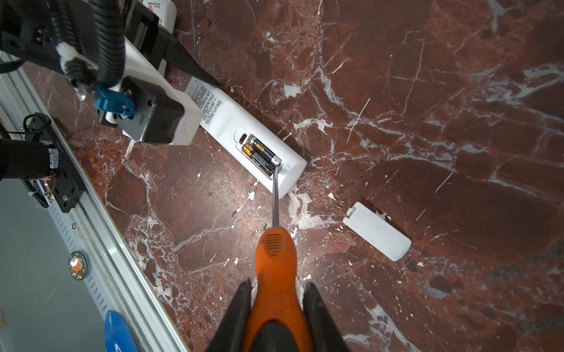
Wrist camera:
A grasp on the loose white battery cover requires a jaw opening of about 2.5 cm.
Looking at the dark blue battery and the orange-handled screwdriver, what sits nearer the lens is the orange-handled screwdriver.
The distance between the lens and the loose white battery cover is 19.1 cm.
